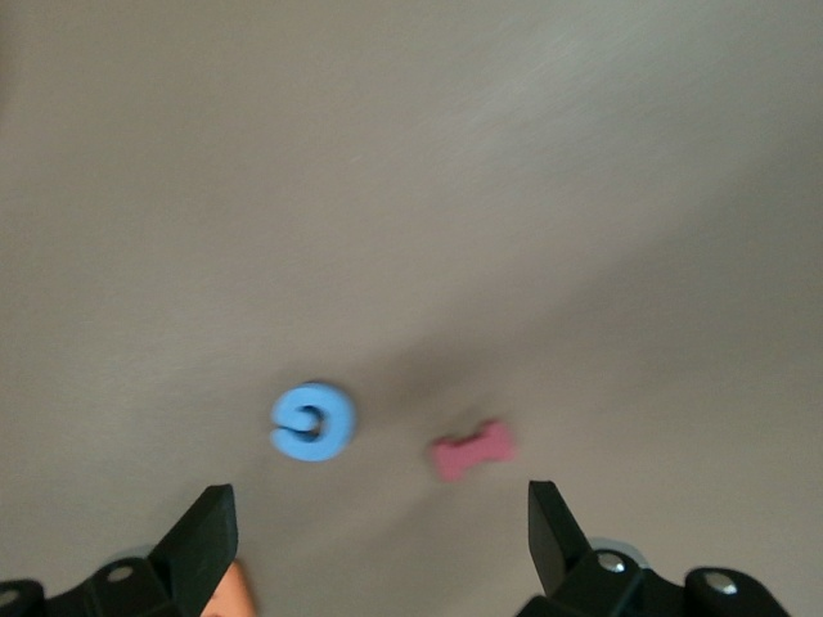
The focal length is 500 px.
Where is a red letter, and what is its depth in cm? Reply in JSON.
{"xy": [472, 451], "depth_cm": 20.7}
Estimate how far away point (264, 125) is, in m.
0.202
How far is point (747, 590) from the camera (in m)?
0.092
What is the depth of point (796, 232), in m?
0.206
